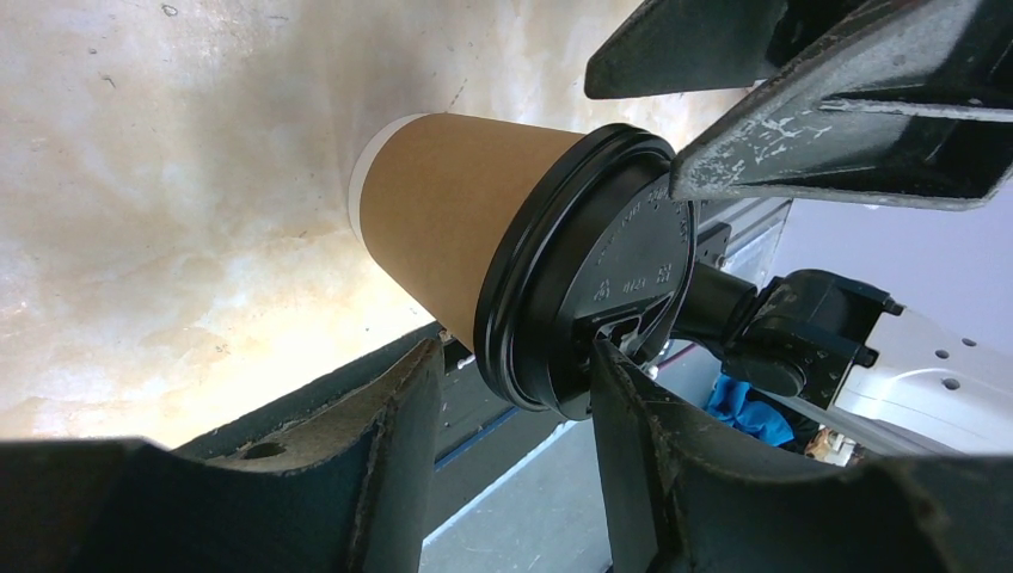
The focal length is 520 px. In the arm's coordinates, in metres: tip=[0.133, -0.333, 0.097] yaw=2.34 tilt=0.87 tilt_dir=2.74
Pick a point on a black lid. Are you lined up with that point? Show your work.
Black lid: pixel (589, 269)
Spot straight below the gripper: (514, 353)
Gap right in the picture ≈ 0.005 m
Gap up in the picture ≈ 0.034 m
Picture right, in the arm's axes = (cos(yaw), sin(yaw)) = (cos(2.34), sin(2.34)) = (-0.696, 0.718)
Picture up, in the arm's axes = (-sin(yaw), cos(yaw)) = (-0.718, -0.696)
Move = gap right × picture right + gap up × picture up = 0.005 × (-0.696, 0.718) + 0.034 × (-0.718, -0.696) = (-0.028, -0.020) m
Goal = tip + move = (0.133, -0.333) + (-0.028, -0.020) = (0.105, -0.353) m
Length of the move = √((-0.028)² + (-0.020)²) = 0.034 m
Lined up (within 0.02 m)? 0.034 ≥ 0.02, so no
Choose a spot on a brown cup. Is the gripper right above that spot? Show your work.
Brown cup: pixel (452, 167)
Spot straight below the gripper: (514, 353)
Gap right in the picture ≈ 0.008 m, ignoring height (the point only appears left of the landing spot because of the viewpoint)
Gap up in the picture ≈ 0.046 m
Picture right, in the arm's axes = (cos(yaw), sin(yaw)) = (cos(2.34), sin(2.34)) = (-0.696, 0.718)
Picture up, in the arm's axes = (-sin(yaw), cos(yaw)) = (-0.718, -0.696)
Move = gap right × picture right + gap up × picture up = 0.008 × (-0.696, 0.718) + 0.046 × (-0.718, -0.696) = (-0.039, -0.026) m
Goal = tip + move = (0.133, -0.333) + (-0.039, -0.026) = (0.094, -0.359) m
Length of the move = √((-0.039)² + (-0.026)²) = 0.047 m
Lined up (within 0.02 m)? 0.047 ≥ 0.02, so no
